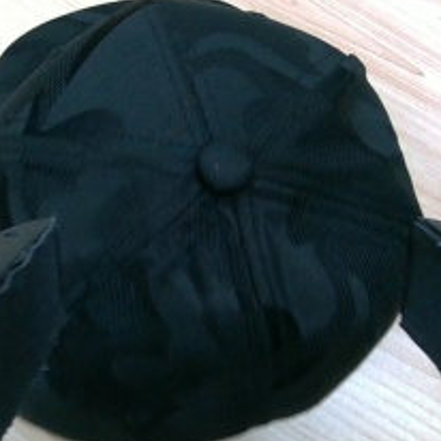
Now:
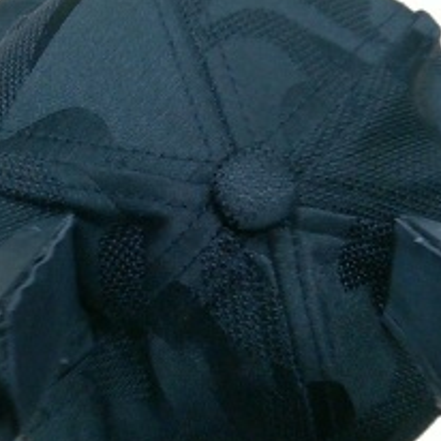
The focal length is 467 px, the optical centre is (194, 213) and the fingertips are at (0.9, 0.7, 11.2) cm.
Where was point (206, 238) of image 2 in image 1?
[190, 197]
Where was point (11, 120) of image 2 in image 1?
[52, 117]
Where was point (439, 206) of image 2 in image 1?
[358, 188]
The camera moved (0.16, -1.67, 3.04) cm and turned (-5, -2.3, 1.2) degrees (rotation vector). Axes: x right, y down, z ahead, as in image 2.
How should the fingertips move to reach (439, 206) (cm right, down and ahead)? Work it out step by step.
In image 1: (358, 188)
Lens distortion: small
Without the rotation = (358, 188) rotated by (5, 2.3, -1.2) degrees = (380, 142)
Parallax in y = 142 - 206 = -64 px
Pixels from centre = 142 - 213 = -71 px
Depth = (focal length × move down - pixels from centre × move ahead) / parallax = (467 × (-1.67) - (-71) × 3.04) / (-64) = (-779.89 - (-215.84)) / (-64) = -564.05 / (-64) = 8.8 cm
Right of the camera = (x - centre x) × depth / focal length = (439 - 194) × 8.8 / 467 = 4.6 cm
Down from the camera = (y - centre y) × depth / focal length = (206 - 213) × 8.8 / 467 = -0.1 cm
Offset = (right, down, depth) - fingertips = (4.6, -0.1, 8.8) - (0.9, 0.7, 11.2) = (3.7, -0.8, -2.4) cm
If I closed now, would that point be between the fingertips? maybe
